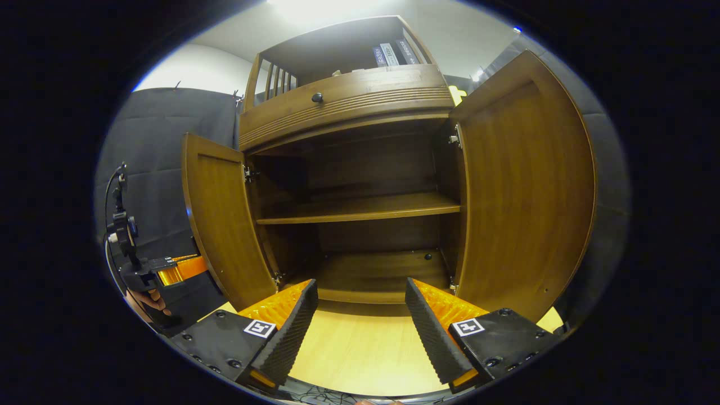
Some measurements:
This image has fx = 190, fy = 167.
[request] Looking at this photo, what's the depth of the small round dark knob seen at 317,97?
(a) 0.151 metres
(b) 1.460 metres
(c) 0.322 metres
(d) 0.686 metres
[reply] (c)
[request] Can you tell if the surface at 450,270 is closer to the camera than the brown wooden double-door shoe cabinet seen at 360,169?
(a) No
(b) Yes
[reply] (b)
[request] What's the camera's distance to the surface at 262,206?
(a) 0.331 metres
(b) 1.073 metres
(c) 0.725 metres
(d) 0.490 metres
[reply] (d)
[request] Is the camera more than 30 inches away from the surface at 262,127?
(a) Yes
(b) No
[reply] (b)
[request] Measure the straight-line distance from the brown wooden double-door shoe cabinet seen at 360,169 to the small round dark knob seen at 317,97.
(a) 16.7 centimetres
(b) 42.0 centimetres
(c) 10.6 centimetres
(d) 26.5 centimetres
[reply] (b)
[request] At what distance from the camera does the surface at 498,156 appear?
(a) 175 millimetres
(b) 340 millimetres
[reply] (a)
